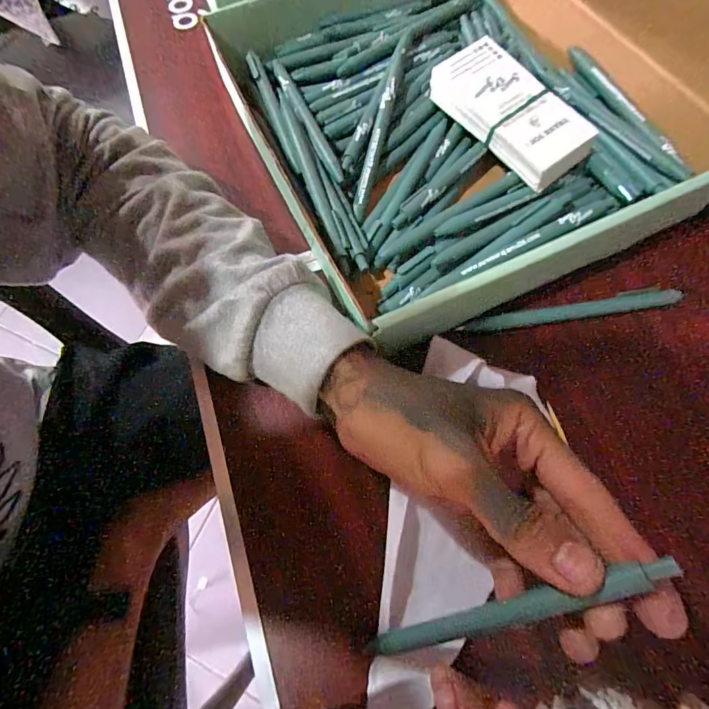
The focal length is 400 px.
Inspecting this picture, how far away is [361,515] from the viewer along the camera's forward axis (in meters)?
0.23

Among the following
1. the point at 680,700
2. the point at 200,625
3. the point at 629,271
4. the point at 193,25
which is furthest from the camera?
the point at 200,625

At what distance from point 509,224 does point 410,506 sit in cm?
19.1

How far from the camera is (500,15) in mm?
320

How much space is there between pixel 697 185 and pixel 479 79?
153mm

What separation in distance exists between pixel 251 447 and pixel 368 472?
0.234 feet

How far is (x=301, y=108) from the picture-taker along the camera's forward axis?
0.30 metres

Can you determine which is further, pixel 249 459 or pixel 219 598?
pixel 219 598

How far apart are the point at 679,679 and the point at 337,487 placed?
0.19 m

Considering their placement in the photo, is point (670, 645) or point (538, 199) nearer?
point (670, 645)

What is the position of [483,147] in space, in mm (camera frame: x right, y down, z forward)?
(91, -147, 281)

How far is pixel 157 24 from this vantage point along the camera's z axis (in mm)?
389

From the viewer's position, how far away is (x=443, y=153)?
0.966 feet

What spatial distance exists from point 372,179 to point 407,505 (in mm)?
223

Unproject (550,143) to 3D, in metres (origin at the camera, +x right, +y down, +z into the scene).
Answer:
(0.129, -0.138, 0.260)

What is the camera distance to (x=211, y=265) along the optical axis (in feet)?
0.72

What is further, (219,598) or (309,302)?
(219,598)

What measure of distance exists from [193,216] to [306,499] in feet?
0.59

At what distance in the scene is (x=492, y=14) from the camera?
0.32m

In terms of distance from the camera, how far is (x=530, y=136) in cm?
26.3

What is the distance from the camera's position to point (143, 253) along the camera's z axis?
23.7 centimetres

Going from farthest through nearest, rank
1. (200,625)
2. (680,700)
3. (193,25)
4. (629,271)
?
1. (200,625)
2. (193,25)
3. (629,271)
4. (680,700)

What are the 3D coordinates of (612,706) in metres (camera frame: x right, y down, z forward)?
(0.124, 0.169, 0.191)
